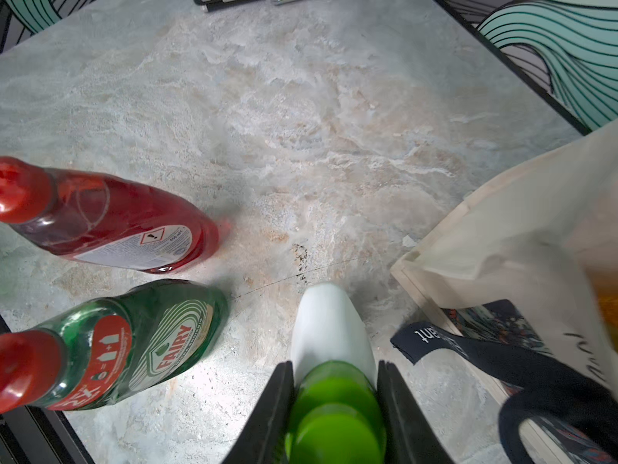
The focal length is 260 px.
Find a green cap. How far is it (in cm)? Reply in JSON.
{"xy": [335, 426], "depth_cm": 6.2}
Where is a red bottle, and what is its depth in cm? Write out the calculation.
Position in the image: (95, 218)
Endpoints: (76, 260), (91, 172)
Span in the image = √((91 − 76)² + (260 − 172)²) = 89 px
True span ≈ 5.8 cm
Distance from the camera = focal length × true span / span in the image = 260 × 5.8 / 89 = 16.9 cm
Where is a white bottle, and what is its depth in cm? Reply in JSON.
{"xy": [330, 335], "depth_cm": 10.2}
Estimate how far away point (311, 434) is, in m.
0.06
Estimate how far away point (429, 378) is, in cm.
30.4
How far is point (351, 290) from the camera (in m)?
0.32
